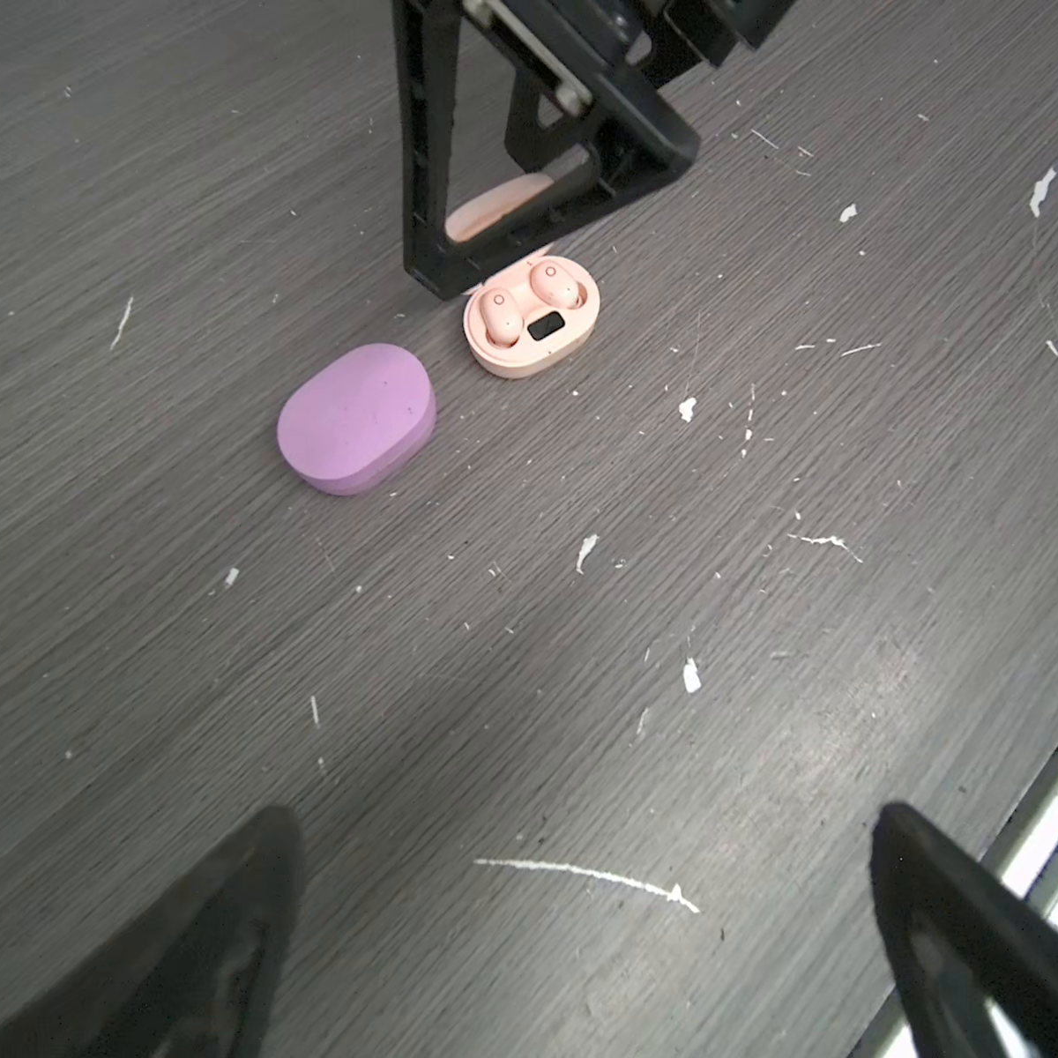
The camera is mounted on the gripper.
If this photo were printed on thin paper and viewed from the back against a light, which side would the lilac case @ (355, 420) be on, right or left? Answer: right
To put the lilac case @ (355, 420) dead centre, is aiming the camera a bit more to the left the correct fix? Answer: yes
